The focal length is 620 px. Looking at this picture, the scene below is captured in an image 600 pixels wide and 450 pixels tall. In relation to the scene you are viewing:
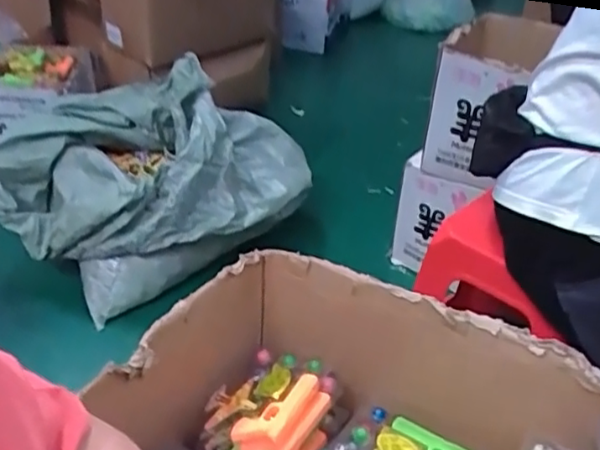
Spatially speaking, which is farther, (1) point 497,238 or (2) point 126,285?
(2) point 126,285

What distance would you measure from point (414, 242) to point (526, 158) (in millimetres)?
754

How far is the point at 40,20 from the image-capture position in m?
2.582

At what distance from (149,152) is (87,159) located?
180 mm

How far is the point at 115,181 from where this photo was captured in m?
1.541

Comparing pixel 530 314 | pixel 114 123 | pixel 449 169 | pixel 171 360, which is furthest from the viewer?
pixel 114 123

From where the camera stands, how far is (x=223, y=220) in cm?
152.7

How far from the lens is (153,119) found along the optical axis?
1.713 metres

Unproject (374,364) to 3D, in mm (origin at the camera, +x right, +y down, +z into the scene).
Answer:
(99, 186, 827)

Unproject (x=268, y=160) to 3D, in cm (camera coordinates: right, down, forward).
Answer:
(-8.6, -17.8, 174.3)

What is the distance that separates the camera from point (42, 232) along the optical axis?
5.170 feet

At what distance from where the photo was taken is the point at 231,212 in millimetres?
1513

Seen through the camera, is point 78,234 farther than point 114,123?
No

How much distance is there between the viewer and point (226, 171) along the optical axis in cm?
153.3

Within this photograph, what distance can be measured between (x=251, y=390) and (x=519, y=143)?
1.688ft

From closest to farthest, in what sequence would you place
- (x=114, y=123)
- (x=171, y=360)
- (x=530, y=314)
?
(x=171, y=360)
(x=530, y=314)
(x=114, y=123)

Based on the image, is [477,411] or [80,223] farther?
[80,223]

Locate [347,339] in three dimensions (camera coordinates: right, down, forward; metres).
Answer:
(0.064, 0.154, 0.835)

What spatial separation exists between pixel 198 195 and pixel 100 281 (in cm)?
31.2

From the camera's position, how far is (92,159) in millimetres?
1605

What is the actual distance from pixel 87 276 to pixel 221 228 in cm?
33.9

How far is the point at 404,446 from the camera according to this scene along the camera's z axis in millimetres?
770

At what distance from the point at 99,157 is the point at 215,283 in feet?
3.111
